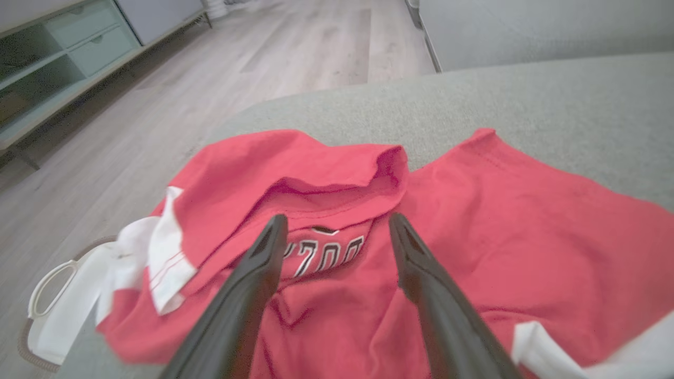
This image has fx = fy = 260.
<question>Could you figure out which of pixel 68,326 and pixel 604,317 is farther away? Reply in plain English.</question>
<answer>Of pixel 68,326 and pixel 604,317, the one farther from the camera is pixel 68,326.</answer>
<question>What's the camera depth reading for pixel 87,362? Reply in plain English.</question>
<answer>The distance between the lens and pixel 87,362 is 6.0 inches.</answer>
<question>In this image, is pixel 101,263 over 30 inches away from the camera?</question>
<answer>No.</answer>
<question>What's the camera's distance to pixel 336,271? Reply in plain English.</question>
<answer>The range from the camera to pixel 336,271 is 4.8 inches.</answer>
